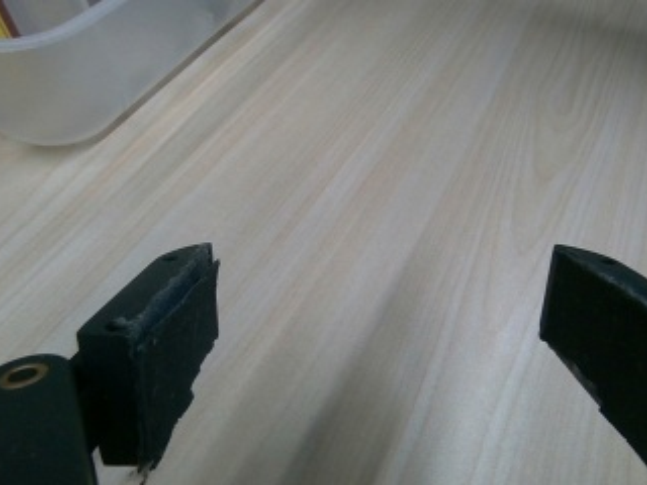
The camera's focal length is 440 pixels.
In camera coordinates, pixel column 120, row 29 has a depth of 0.14 m.
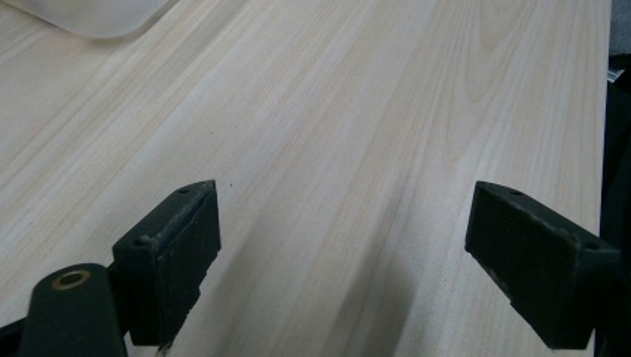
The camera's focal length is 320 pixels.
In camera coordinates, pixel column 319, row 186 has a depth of 0.13 m.
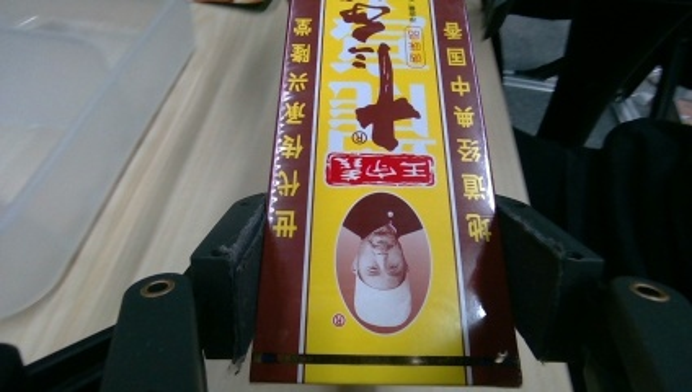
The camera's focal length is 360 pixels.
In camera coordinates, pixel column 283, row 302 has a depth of 0.07 m.
